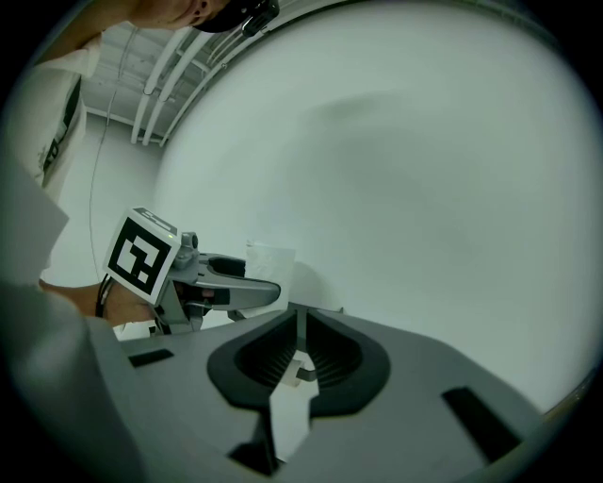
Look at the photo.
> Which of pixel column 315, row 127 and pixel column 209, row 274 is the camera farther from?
Probably pixel column 315, row 127.
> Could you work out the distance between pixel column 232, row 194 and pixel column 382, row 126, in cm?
Around 36.9 cm, point to point.
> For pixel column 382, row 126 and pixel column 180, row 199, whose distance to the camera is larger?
That's pixel column 180, row 199.
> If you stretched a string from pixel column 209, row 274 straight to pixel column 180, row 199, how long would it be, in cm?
approx 69.8 cm
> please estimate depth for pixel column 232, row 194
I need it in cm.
About 34.8 cm.
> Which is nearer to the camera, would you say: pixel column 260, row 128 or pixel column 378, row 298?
Pixel column 378, row 298 is in front.
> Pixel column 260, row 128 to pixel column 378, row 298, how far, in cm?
Just about 46.4 cm.
